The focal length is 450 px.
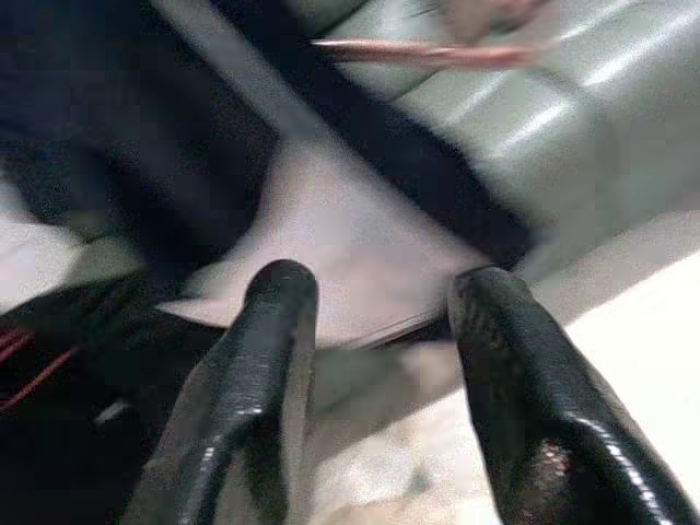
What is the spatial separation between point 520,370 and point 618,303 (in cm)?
94.5

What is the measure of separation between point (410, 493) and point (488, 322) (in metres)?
0.900

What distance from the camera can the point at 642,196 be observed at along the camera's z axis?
838mm

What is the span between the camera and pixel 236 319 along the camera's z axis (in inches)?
2.87

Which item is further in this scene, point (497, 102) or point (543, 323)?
point (497, 102)

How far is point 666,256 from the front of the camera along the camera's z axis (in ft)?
2.858

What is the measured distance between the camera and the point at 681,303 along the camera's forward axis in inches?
31.98

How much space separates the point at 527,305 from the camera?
75 mm

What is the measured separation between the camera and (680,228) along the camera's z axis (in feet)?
2.920

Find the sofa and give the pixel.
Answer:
(613, 121)

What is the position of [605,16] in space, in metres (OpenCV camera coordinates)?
(0.455, -0.444, 0.801)

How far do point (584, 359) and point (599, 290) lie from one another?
0.954 meters

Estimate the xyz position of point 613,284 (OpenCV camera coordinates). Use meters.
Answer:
(0.522, 0.048, 0.892)

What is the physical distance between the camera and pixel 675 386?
2.447ft

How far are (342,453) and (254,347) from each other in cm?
101.1

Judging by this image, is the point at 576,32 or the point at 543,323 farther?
the point at 576,32

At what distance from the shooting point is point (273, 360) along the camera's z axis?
62 mm
